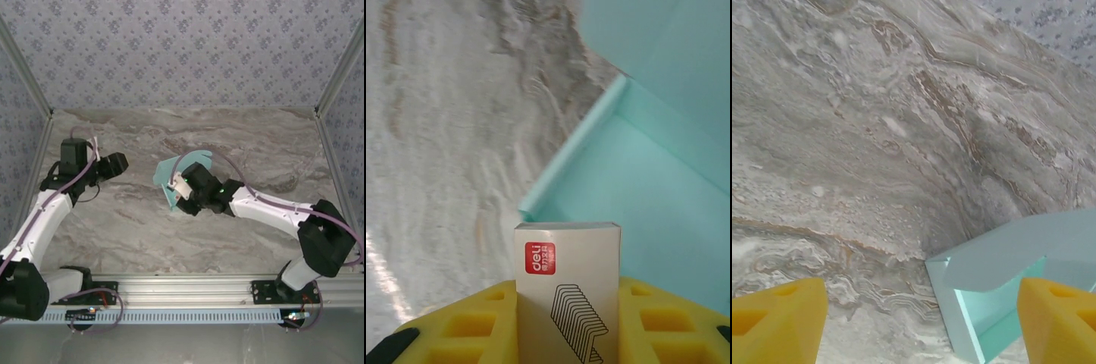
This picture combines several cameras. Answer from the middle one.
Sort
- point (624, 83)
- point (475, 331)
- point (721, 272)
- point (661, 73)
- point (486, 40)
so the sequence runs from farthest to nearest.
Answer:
point (486, 40), point (721, 272), point (624, 83), point (661, 73), point (475, 331)

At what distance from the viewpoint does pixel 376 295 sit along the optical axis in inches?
7.22

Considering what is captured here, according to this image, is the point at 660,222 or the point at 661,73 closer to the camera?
the point at 661,73

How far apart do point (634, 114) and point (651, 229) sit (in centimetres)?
7.9

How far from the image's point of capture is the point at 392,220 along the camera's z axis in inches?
7.56

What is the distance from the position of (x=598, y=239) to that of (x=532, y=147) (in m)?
0.133

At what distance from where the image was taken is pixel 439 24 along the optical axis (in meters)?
0.219

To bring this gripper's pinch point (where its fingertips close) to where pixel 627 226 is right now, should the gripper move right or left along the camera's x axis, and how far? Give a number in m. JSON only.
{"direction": "right", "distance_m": 0.047}

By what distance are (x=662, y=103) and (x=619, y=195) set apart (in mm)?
66

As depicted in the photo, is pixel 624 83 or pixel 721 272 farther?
pixel 721 272

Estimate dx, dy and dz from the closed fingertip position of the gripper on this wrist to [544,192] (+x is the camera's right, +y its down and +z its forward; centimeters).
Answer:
(-0.8, -3.0, 6.6)

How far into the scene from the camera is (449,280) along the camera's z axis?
7.34 inches

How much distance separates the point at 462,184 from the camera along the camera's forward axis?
0.198m

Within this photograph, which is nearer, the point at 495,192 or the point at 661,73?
the point at 661,73

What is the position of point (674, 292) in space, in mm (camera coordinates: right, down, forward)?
(83, 73, 190)

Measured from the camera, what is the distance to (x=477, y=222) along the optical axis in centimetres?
19.4

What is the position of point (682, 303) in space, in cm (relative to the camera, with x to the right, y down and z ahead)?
(3.3, 3.0, 7.1)

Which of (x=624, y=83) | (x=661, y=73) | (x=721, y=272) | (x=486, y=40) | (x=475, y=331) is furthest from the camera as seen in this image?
(x=486, y=40)

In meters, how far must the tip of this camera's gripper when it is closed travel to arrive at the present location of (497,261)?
0.105

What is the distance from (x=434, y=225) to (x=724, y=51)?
0.598 feet

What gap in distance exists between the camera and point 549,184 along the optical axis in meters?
0.158

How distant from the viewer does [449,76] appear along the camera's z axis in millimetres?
212

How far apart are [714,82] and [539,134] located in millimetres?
112

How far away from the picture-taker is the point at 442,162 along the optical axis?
0.657 feet

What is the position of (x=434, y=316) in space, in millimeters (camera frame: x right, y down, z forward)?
(-27, 32, 72)

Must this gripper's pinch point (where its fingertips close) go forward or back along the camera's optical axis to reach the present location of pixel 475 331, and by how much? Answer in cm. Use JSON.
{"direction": "back", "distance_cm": 1.8}

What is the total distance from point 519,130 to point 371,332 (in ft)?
0.505
